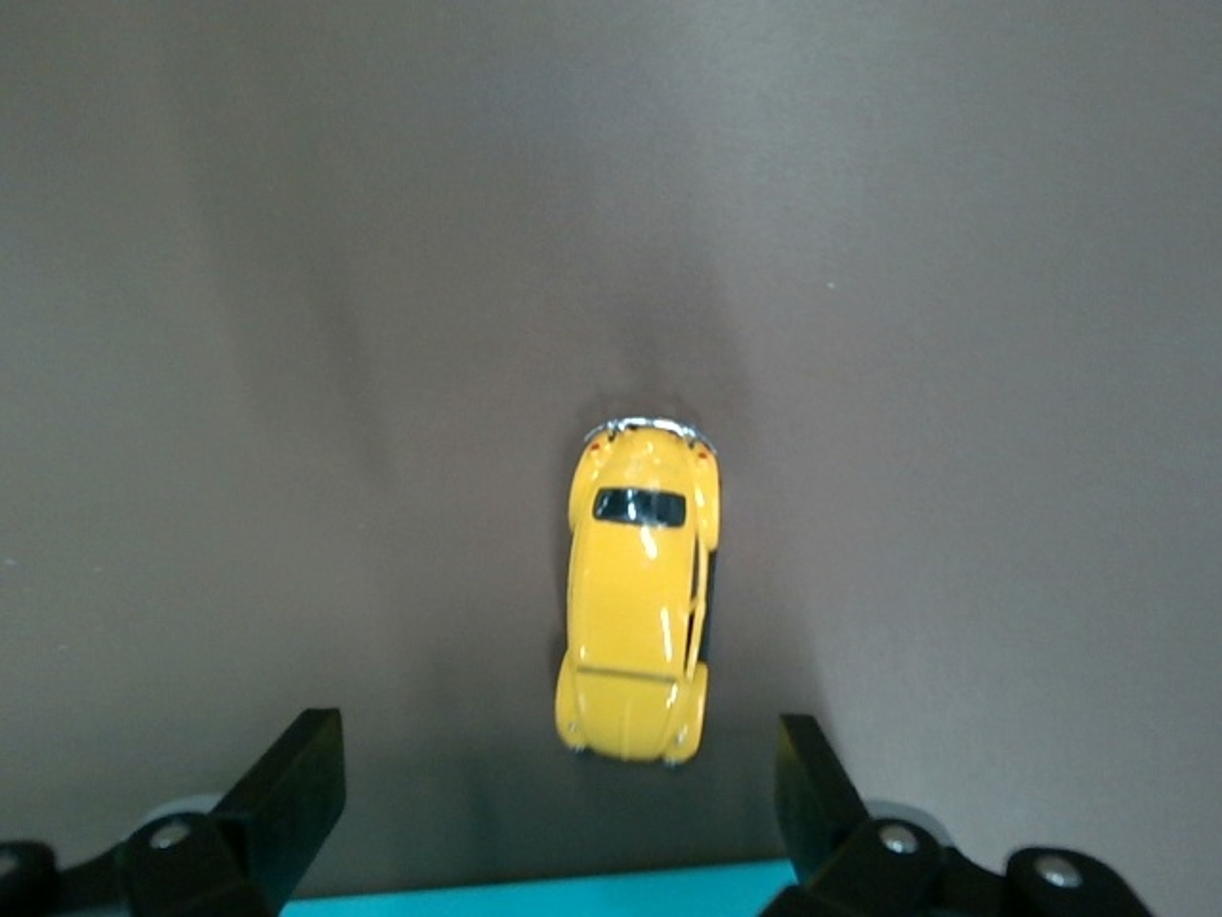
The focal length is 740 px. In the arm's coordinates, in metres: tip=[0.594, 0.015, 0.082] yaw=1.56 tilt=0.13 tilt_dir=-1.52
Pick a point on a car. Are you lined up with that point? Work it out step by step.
Car: pixel (642, 595)
Where the gripper would land: (598, 648)
Error right in the image ≈ 0.013 m
Error up in the image ≈ 0.016 m
Image right, in the arm's axes = (cos(yaw), sin(yaw)) = (cos(1.56), sin(1.56)) = (0.011, 1.000)
Image up, in the arm's axes = (-sin(yaw), cos(yaw)) = (-1.000, 0.011)
Move = error right × image right + error up × image up = 0.013 × (0.011, 1.000) + 0.016 × (-1.000, 0.011) = (-0.016, 0.013) m
New position = tip + move = (0.594, 0.015) + (-0.016, 0.013) = (0.578, 0.028) m
Length of the move = √((-0.016)² + 0.013²) = 0.021 m
Lined up (within 0.02 m)? 0.021 ≥ 0.02, so no
